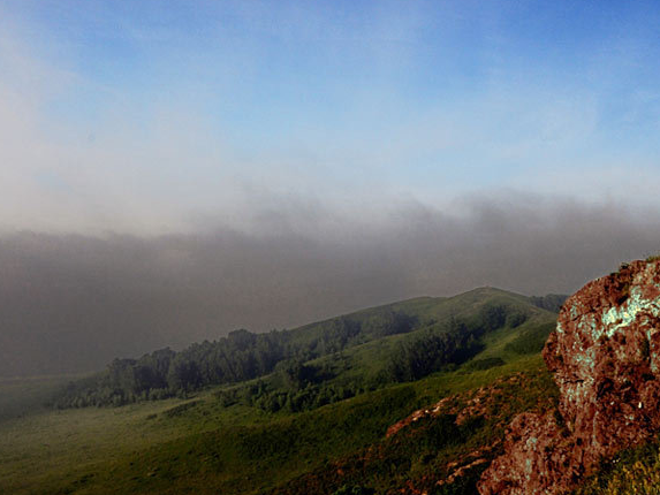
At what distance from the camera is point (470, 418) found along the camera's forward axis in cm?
5492

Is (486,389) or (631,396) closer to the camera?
(631,396)

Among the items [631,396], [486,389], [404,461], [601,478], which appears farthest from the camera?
[486,389]

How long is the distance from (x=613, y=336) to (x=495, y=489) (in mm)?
10795

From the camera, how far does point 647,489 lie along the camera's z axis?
8.35 metres

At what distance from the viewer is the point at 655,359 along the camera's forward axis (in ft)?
51.0

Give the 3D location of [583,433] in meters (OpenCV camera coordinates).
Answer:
(12.03, 8.85, 16.28)

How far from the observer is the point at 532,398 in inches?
1949

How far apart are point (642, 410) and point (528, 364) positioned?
64498 mm

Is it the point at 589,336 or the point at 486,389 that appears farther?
the point at 486,389

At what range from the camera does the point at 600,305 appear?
757 inches

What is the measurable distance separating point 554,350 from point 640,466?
10098mm

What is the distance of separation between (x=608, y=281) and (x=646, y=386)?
631 centimetres

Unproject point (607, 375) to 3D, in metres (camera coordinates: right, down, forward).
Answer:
(13.55, 6.30, 16.83)

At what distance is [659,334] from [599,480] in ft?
25.8

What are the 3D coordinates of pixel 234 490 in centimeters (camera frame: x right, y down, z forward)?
(-1665, 4539, 7198)

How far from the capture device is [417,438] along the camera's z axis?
2242 inches

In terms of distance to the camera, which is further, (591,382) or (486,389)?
(486,389)

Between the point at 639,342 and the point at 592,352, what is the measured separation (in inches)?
90.6

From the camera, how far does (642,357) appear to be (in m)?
16.1

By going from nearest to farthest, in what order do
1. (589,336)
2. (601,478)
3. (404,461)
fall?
1. (601,478)
2. (589,336)
3. (404,461)

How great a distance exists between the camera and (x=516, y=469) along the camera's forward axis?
63.2ft

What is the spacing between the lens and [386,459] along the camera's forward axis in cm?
5442
